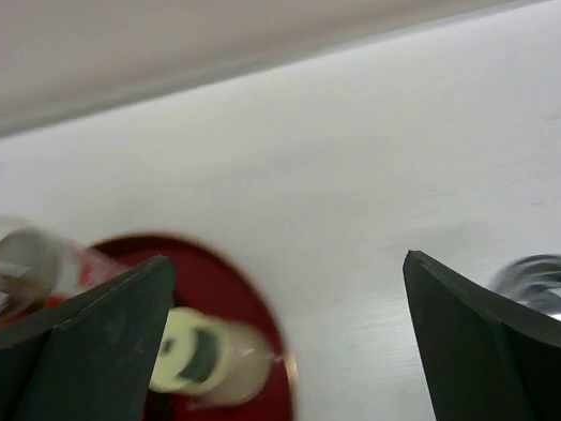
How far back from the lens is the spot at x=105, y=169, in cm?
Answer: ~48.0 centimeters
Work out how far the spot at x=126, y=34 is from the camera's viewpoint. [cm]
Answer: ~46.5 centimeters
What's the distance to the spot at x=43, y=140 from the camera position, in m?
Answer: ~0.527 meters
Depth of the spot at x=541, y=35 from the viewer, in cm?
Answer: ~41.1 centimeters
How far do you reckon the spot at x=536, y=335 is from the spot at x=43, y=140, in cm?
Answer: ~57.6 centimeters
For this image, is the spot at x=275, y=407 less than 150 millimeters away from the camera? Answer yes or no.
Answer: No
